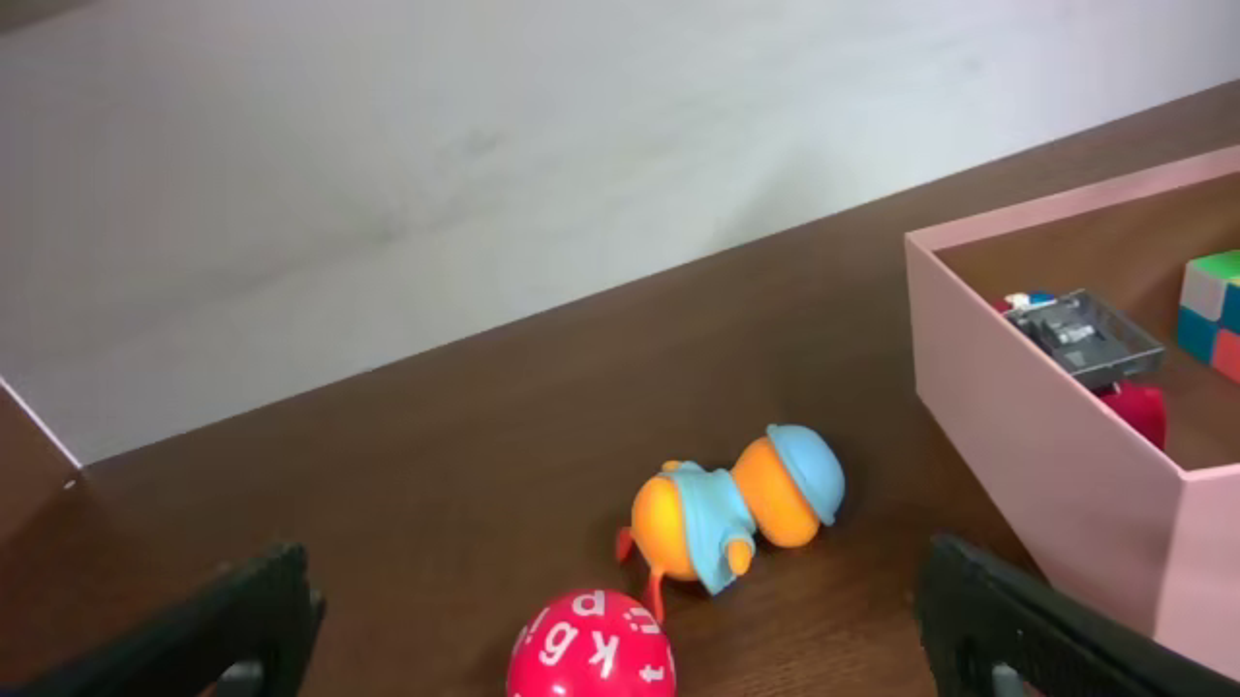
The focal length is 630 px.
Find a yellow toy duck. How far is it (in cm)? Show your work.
Position in the image: (700, 510)
Opposite edges: (642, 555), (830, 450)
Apparent size = sqrt((830 - 642)**2 + (555 - 450)**2) = 215 px
Real size ~ 10.0 cm
Distance from the camera = focal length * real size / apparent size = 630 * 10.0 / 215 = 29.3 cm
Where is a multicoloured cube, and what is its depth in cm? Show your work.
Position in the image: (1208, 332)
Opposite edges: (1209, 256), (1209, 363)
Apparent size = 363 - 256 = 107 px
Real size ~ 5.3 cm
Distance from the camera = focal length * real size / apparent size = 630 * 5.3 / 107 = 31.2 cm
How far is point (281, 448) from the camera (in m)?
0.545
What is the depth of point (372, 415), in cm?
54.8
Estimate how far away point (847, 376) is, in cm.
40.1
